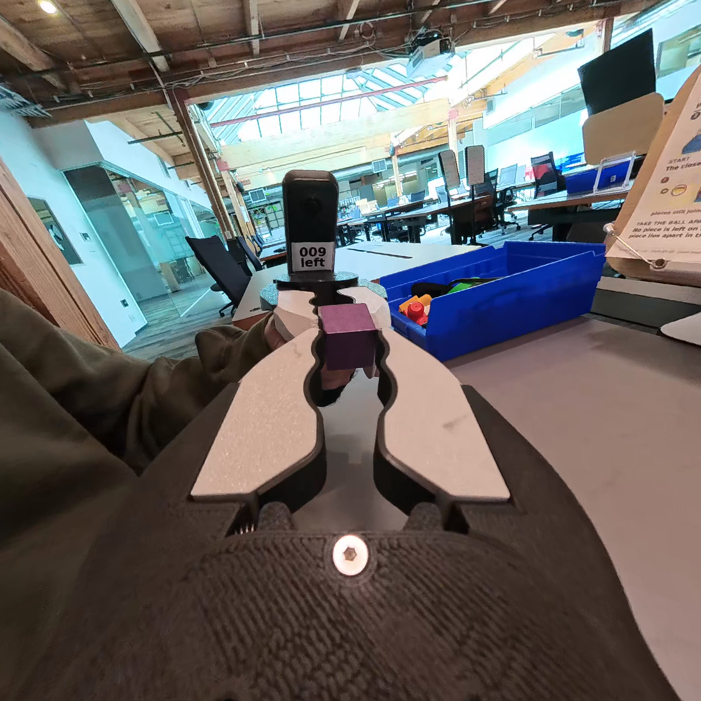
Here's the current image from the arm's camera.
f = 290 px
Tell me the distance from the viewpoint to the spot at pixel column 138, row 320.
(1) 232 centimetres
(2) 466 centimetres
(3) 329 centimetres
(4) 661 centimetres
2
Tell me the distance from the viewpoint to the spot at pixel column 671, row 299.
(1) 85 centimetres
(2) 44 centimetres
2
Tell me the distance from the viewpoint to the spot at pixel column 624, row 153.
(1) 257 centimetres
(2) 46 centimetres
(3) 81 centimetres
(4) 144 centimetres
4
